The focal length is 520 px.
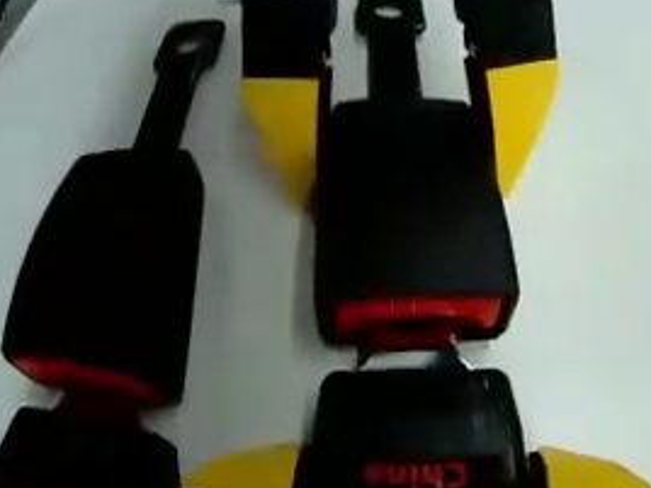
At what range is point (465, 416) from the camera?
0.11 metres

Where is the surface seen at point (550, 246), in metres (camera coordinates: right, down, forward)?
(0.074, 0.002, 0.159)

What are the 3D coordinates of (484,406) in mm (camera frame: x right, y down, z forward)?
(36, 39, 114)

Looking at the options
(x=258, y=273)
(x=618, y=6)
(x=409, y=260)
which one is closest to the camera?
(x=409, y=260)

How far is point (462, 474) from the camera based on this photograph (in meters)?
0.10

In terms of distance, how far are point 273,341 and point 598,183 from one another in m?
0.13

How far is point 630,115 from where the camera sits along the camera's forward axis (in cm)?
18.0

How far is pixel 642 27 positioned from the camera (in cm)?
20.4

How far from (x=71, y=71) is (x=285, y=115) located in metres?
0.14

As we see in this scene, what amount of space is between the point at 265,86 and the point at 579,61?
0.14m

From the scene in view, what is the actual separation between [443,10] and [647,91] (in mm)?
100

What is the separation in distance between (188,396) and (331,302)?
56mm

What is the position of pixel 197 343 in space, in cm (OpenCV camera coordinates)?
(-4.0, 3.1, 15.5)

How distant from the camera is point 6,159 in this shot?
19.7 cm

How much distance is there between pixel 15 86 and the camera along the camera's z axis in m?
0.22

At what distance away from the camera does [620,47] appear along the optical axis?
0.650 ft

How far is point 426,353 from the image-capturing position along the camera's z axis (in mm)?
133

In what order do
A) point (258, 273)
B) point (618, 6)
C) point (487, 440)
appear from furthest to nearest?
point (618, 6)
point (258, 273)
point (487, 440)

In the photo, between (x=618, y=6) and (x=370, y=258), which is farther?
(x=618, y=6)

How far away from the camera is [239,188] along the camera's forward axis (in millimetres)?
179

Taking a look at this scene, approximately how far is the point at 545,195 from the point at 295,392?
106mm

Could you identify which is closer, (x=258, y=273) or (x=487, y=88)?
(x=487, y=88)
